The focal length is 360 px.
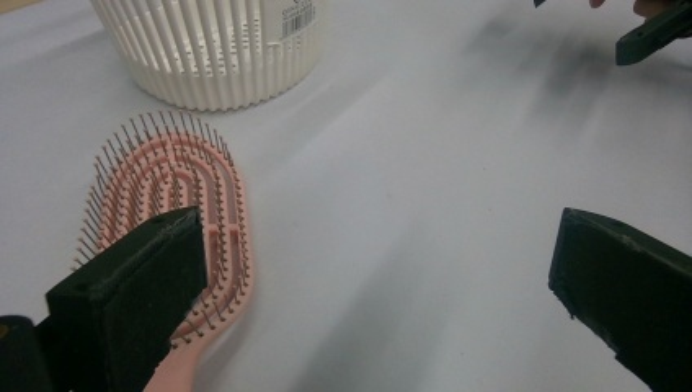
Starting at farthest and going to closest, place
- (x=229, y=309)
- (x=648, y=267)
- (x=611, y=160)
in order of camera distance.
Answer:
(x=611, y=160) → (x=229, y=309) → (x=648, y=267)

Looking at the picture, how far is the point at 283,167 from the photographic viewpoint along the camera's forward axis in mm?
223

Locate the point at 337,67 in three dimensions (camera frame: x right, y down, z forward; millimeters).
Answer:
(-8, -105, 290)

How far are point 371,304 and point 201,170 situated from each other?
0.118 meters

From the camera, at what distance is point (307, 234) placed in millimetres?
197

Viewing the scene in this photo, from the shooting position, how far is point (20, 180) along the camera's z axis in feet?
0.640

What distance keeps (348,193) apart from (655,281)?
16.3cm

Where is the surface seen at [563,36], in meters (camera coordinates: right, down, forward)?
(0.224, -0.164, 0.361)

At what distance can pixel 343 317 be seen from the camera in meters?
0.172

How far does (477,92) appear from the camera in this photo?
0.960 feet

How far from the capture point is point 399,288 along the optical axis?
0.184 meters

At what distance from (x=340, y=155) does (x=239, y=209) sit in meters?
0.077

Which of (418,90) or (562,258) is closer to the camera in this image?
(562,258)

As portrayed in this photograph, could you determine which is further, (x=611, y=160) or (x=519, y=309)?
(x=611, y=160)

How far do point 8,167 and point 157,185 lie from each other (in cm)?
9.2

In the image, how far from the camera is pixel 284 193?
211 mm

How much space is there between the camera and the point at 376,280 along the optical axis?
0.185 meters

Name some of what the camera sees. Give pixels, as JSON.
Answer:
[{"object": "brush", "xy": [173, 206]}]
